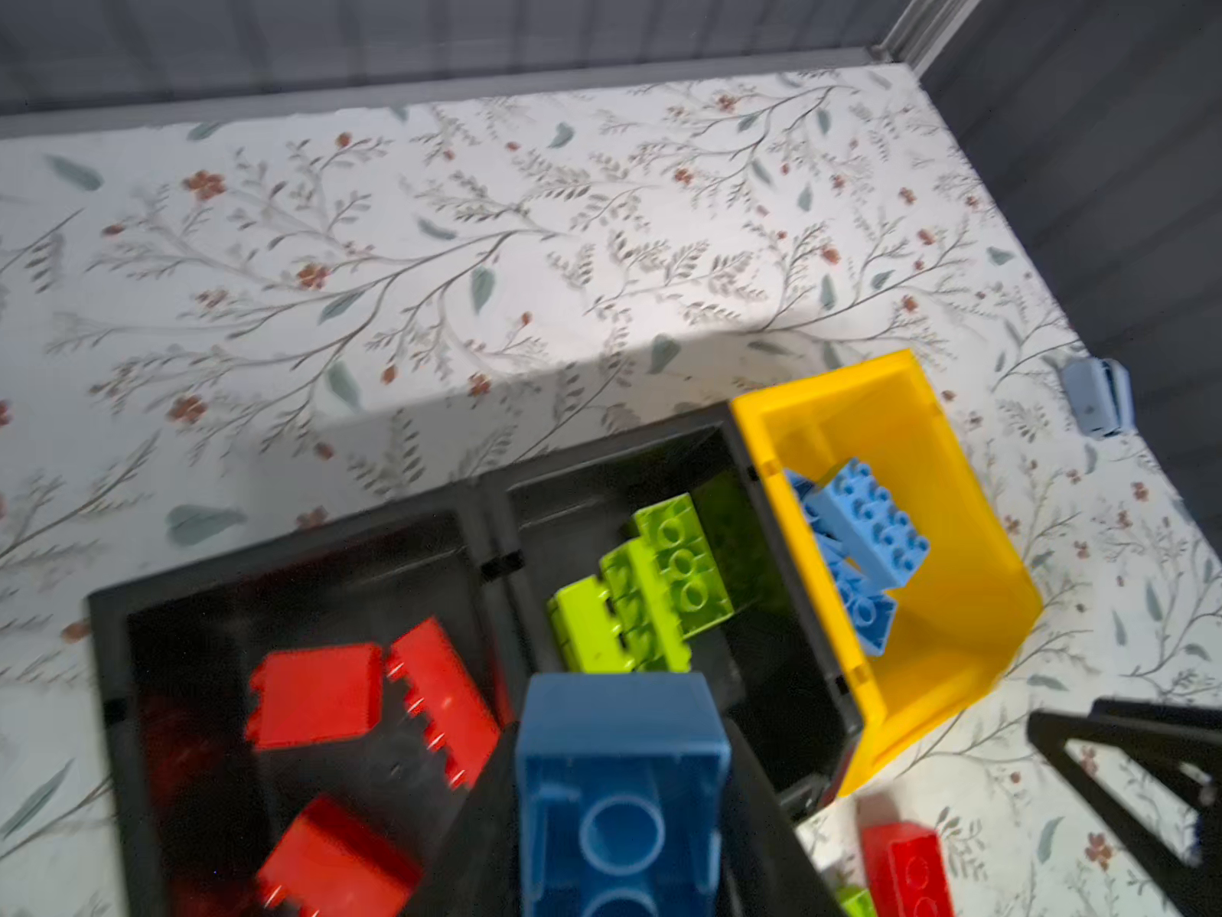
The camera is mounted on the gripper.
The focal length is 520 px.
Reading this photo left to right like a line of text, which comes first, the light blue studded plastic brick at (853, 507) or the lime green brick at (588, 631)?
the lime green brick

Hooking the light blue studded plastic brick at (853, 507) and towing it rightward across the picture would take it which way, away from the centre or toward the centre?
away from the centre

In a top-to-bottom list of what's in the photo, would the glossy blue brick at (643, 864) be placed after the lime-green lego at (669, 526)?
yes

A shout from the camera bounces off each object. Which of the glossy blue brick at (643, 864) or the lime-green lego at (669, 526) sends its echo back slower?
the lime-green lego

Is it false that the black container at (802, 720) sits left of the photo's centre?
yes

